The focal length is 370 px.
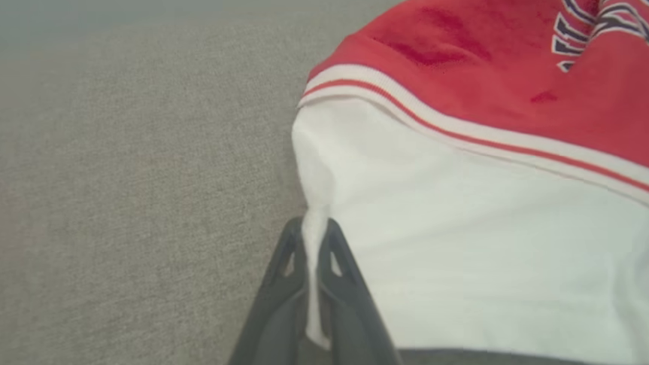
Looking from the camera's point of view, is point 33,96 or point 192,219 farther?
point 33,96

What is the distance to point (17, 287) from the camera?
118 millimetres

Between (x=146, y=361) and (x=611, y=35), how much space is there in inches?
9.05

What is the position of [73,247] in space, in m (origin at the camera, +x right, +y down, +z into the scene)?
(-0.090, 0.023, 0.128)

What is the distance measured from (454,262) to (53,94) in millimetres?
217

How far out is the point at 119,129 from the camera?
0.559 ft

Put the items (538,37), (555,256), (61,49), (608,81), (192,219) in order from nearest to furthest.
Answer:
(555,256) < (192,219) < (608,81) < (538,37) < (61,49)

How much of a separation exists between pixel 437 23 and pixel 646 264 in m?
0.122

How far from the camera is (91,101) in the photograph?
18.9 cm

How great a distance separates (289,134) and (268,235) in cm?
5.2

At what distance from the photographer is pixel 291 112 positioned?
0.172 m

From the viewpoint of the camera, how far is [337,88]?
0.479 ft

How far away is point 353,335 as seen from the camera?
0.070 meters

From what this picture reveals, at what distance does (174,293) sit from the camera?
0.377 ft

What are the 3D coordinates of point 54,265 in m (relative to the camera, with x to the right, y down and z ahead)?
(-0.094, 0.029, 0.123)

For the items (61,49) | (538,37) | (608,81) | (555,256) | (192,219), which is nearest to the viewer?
(555,256)

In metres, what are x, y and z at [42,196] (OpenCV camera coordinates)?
(-0.114, 0.005, 0.145)

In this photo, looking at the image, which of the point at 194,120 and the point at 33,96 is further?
the point at 33,96

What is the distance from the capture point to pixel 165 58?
21.4 cm

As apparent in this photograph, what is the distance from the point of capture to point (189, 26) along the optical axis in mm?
244

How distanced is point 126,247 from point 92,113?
91 millimetres

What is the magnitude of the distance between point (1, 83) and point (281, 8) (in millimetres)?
177
